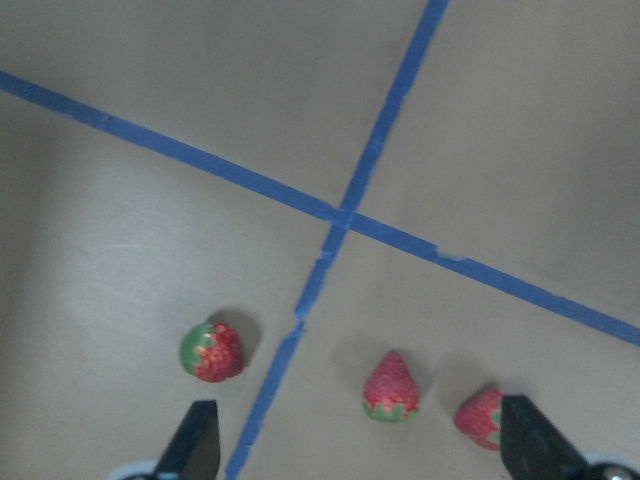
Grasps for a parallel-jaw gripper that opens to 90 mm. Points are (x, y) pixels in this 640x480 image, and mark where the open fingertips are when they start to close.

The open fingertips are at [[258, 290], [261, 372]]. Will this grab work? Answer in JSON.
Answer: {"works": false, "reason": "slips"}

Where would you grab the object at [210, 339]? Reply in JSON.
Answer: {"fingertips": [[174, 318], [263, 373]]}

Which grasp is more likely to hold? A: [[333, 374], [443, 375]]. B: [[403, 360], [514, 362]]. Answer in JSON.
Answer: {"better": "A", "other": "finger_hits_object"}

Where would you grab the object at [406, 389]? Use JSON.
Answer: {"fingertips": [[341, 390], [432, 370]]}

